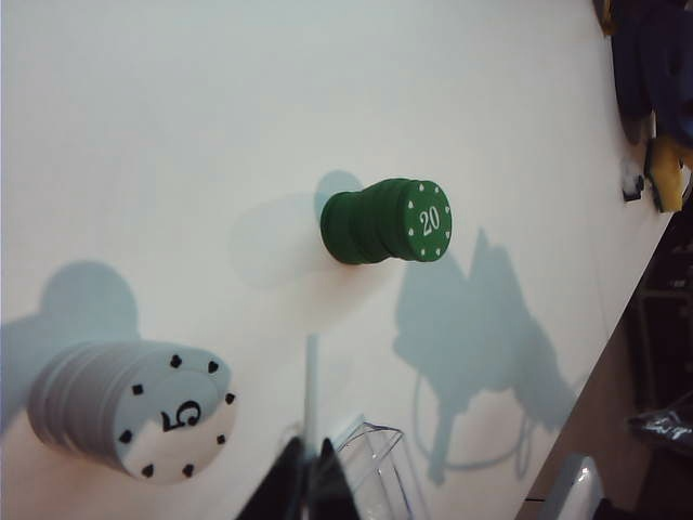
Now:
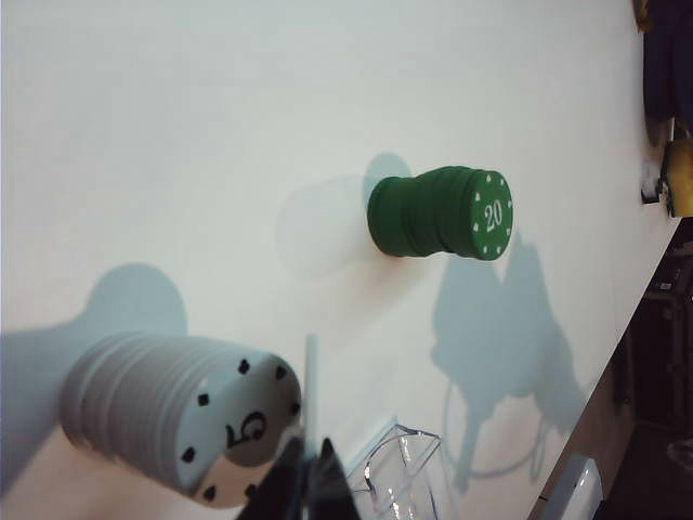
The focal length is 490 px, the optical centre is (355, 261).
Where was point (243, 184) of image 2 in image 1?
[192, 206]
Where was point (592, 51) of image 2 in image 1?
[554, 59]
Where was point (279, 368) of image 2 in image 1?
[212, 363]
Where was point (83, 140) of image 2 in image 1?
[40, 176]
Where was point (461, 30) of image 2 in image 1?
[407, 52]
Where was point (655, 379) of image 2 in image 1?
[675, 378]
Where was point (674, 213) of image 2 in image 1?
[662, 208]
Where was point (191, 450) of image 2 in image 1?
[127, 432]
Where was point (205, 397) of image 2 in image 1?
[139, 387]
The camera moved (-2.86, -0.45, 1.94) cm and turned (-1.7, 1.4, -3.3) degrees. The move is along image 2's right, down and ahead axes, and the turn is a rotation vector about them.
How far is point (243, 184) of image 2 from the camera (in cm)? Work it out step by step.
Same point in image 1: (192, 206)
Lens distortion: small
Corrected for the turn = (192, 206) rotated by (1.7, -1.4, 3.3) degrees = (182, 181)
Parallax in x = 182 − 243 = -61 px
Pixels from centre = 182 − 355 = -173 px
Depth = (focal length × move right − pixels from centre × move ahead) / parallax = (490 × (-2.86) − (-173) × 1.94) / (-61) = (-1401.4 − (-335.62)) / (-61) = -1065.78 / (-61) = 17.5 cm
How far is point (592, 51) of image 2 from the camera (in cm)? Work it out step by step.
Same point in image 1: (554, 59)
Lens distortion: small
Corrected for the turn = (554, 59) rotated by (1.7, -1.4, 3.3) degrees = (554, 55)
Parallax in x = 554 − 592 = -38 px
Pixels from centre = 554 − 355 = 199 px
Depth = (focal length × move right − pixels from centre × move ahead) / parallax = (490 × (-2.86) − 199 × 1.94) / (-38) = (-1401.4 − 386.06) / (-38) = -1787.46 / (-38) = 47.0 cm
